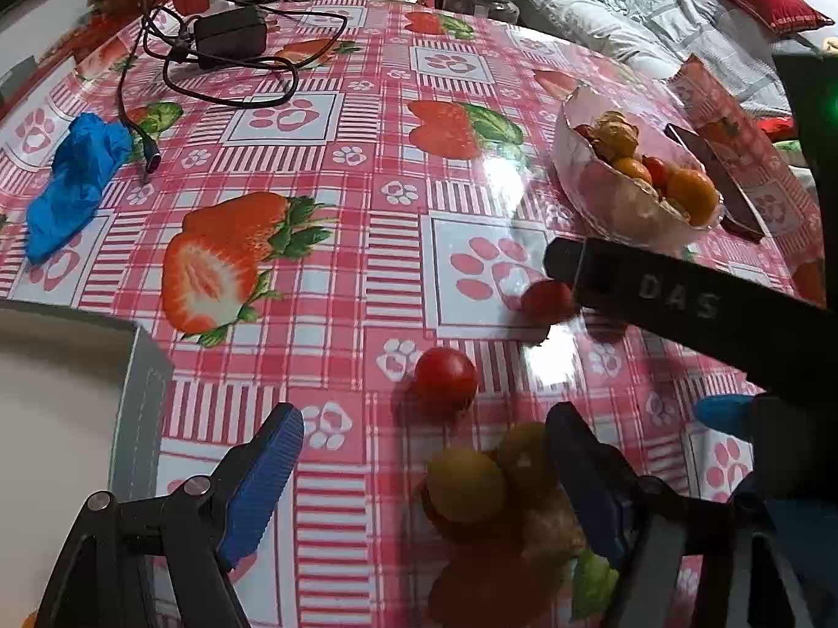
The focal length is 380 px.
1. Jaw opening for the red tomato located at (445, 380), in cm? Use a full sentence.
The red tomato located at (445, 380) is approximately 2.2 centimetres in width.
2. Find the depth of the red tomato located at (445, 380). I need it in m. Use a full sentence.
In camera coordinates, the red tomato located at (445, 380) has a depth of 0.128 metres.
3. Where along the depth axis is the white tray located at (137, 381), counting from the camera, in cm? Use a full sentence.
Along the camera's viewing axis, the white tray located at (137, 381) is 9.7 centimetres out.
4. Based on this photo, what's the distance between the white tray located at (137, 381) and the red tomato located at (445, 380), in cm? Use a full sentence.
The direct distance between the white tray located at (137, 381) and the red tomato located at (445, 380) works out to 10.6 centimetres.
